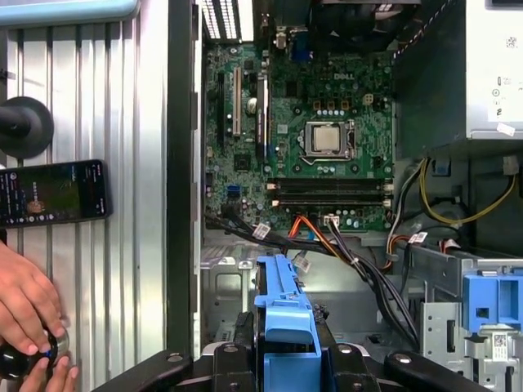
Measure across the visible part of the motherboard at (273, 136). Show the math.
Physical size: about 24.4 cm
Edges: (206, 135), (392, 140)
Size in pixels = sqrt((392 - 206)^2 + (140 - 135)^2) = 186 px
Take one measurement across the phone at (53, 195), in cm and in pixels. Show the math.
Physical size: about 7.9 cm
Edges: (50, 164), (56, 223)
Size in pixels = sqrt((56 - 50)^2 + (223 - 164)^2) = 59 px
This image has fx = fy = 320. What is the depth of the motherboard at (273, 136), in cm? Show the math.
Distance = focal length * physical size / size in pixels = 320 * 24.4 / 186 = 42.0 cm
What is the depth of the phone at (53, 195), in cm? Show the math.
Distance = focal length * physical size / size in pixels = 320 * 7.9 / 59 = 42.8 cm
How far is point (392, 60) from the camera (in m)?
0.423
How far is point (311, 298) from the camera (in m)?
0.437
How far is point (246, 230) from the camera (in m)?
0.361
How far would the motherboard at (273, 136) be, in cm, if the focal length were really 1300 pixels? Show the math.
Distance = focal length * physical size / size in pixels = 1300 * 24.4 / 186 = 170.5 cm
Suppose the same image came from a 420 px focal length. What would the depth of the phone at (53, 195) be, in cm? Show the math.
Distance = focal length * physical size / size in pixels = 420 * 7.9 / 59 = 56.2 cm
